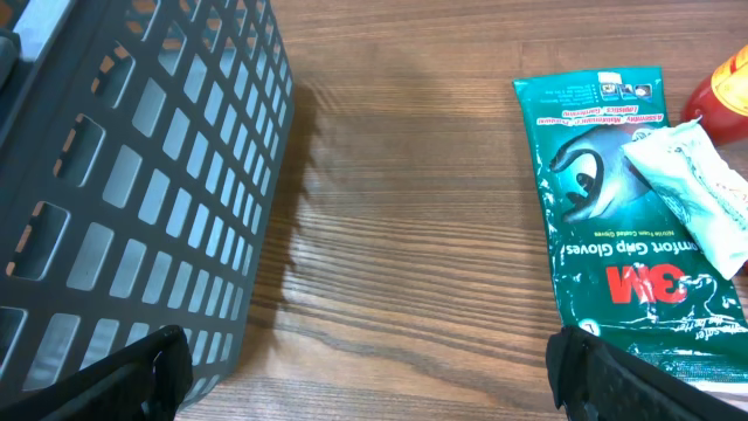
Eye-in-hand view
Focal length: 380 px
<question>Relative to the bottle at [718, 103], is the camera's pointing error a rightward one?</question>
<answer>no</answer>
<question>Compared with the left side of the image, does the right side show more or less of the bottle at [718, 103]?</question>
<answer>more</answer>
